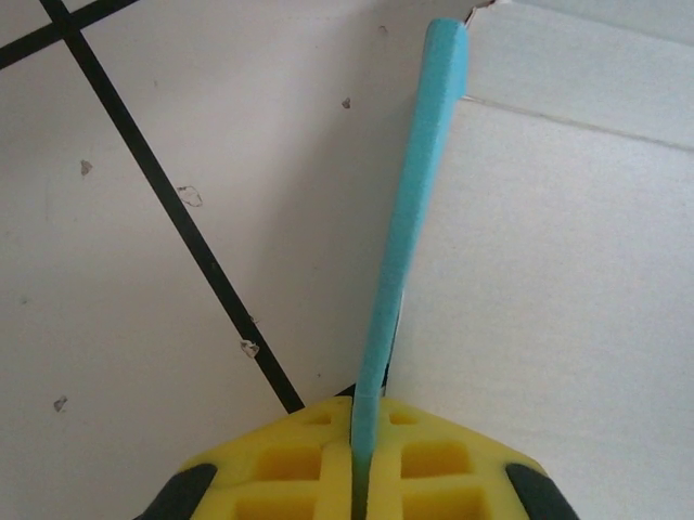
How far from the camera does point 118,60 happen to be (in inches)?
3.61

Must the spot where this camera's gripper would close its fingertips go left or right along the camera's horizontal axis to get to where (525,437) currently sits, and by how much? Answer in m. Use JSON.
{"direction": "right", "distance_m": 0.040}

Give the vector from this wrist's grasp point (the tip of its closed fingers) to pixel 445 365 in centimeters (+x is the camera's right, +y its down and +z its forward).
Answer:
(2.1, -1.1, 0.0)

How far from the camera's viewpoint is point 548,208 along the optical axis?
0.097 m

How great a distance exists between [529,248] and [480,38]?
0.161ft

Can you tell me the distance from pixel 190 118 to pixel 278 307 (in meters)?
0.045

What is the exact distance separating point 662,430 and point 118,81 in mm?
147

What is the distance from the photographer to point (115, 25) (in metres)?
0.092

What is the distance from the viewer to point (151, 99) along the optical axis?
0.302 feet

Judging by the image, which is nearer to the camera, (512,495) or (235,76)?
(512,495)

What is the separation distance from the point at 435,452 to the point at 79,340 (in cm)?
7.6

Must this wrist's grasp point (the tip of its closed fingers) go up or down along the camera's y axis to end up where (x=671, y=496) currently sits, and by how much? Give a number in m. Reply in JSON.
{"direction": "down", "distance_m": 0.021}

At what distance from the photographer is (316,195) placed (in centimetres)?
9.5

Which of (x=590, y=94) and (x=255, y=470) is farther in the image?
(x=590, y=94)

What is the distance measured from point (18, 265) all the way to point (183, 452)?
2.08 inches

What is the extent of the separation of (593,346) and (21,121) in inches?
5.33

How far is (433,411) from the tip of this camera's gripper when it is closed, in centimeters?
1.8

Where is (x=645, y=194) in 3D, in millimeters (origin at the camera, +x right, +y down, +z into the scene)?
(71, -16, 101)

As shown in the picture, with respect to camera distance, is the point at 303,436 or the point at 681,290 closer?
the point at 303,436

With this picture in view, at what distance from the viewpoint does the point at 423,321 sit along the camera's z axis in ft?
0.308

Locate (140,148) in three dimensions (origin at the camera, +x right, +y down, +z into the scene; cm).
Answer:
(-4.4, -2.5, 9.2)

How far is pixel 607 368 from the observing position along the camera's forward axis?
9.9cm

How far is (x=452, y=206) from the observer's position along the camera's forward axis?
0.095 meters

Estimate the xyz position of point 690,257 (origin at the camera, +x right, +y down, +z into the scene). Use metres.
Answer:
(0.083, -0.001, 0.102)

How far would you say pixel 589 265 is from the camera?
9.8cm
